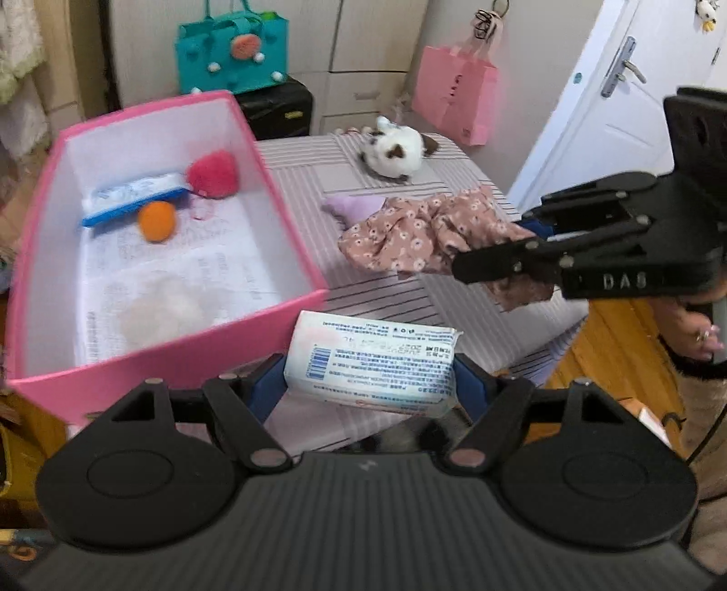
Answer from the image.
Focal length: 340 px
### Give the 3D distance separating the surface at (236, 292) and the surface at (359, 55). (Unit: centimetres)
109.9

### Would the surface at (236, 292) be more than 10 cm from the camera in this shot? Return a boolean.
true

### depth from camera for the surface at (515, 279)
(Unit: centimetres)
17.7

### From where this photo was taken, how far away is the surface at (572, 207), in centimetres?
18.3

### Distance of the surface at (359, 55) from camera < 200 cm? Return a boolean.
true

